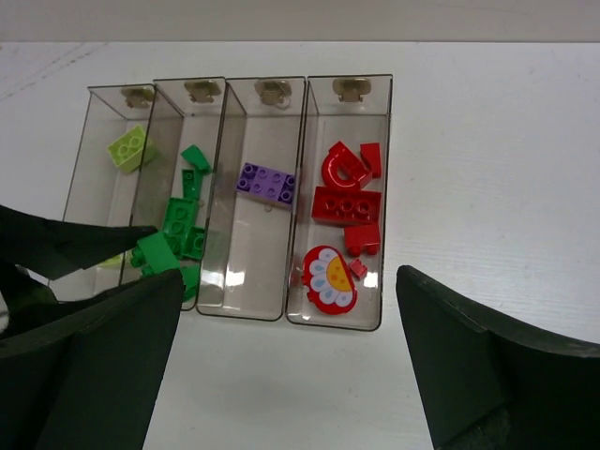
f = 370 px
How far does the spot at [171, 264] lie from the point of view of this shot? About 27.2 centimeters from the camera.
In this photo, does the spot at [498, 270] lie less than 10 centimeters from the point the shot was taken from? no
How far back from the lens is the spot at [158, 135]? Its depth is about 39.0 centimeters.
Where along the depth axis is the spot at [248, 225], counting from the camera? It's 39.3 centimeters away.
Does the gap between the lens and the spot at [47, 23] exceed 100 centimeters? no
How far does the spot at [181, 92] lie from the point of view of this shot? 39.7 centimeters or so.
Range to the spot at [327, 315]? The camera is 35.5 centimeters from the spot at [327, 315].
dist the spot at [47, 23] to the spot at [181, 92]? I'd say 24.0 centimeters.
